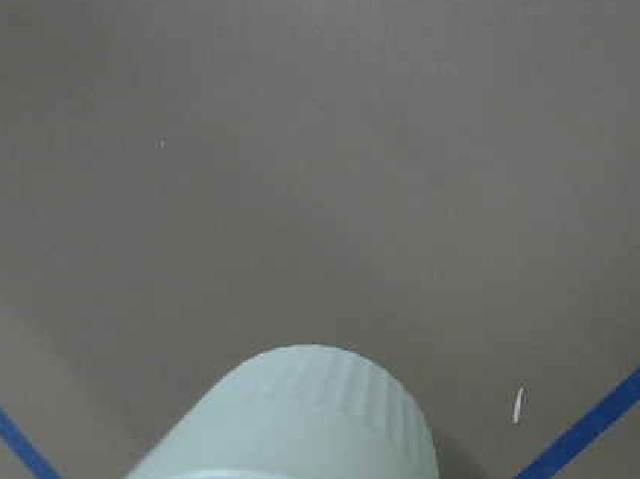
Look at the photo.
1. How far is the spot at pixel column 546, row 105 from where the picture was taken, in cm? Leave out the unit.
28
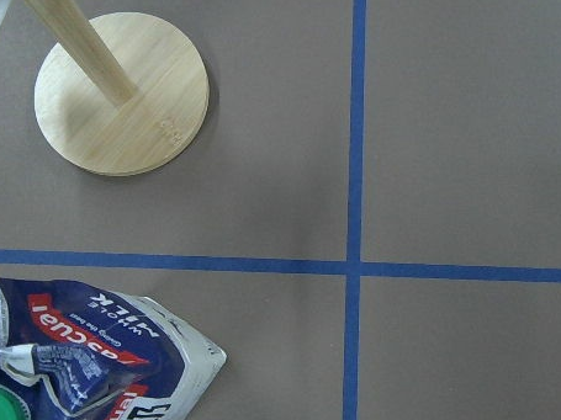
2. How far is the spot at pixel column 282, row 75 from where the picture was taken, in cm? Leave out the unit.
44
